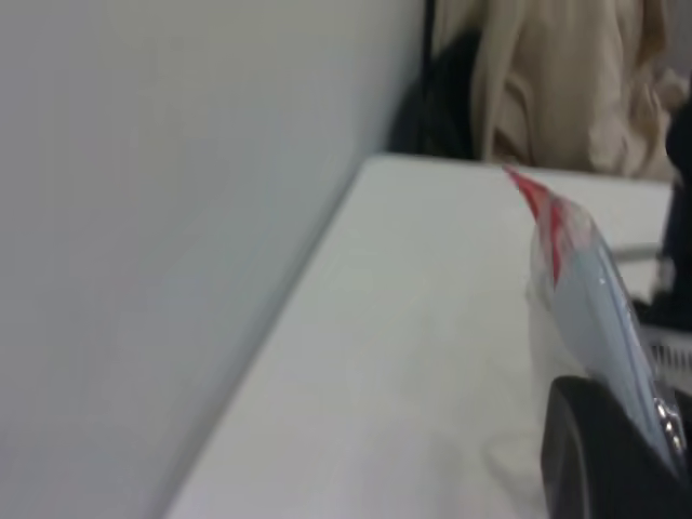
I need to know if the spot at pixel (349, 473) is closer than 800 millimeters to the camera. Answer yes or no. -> yes
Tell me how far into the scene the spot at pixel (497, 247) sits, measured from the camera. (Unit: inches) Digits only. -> 22.8
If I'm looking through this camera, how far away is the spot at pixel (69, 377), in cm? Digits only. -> 28.9
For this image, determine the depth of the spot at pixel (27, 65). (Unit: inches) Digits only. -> 9.4
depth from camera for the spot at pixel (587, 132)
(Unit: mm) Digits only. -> 798
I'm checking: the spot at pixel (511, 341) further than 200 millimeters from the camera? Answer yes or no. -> yes
